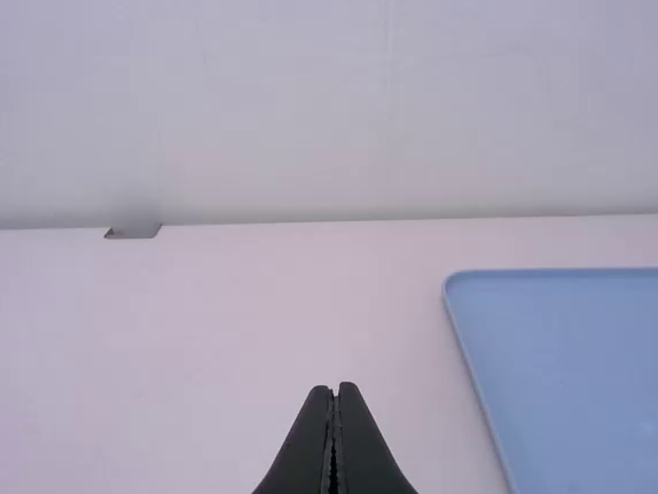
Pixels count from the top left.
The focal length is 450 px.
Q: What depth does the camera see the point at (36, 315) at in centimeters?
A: Around 42.8 cm
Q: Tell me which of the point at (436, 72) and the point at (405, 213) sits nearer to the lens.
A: The point at (436, 72)
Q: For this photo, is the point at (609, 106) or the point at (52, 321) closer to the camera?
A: The point at (52, 321)
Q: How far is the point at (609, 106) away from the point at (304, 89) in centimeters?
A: Around 36.8 cm
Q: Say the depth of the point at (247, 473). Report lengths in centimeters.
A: Around 28.6 cm
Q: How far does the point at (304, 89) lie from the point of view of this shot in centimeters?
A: Around 52.2 cm
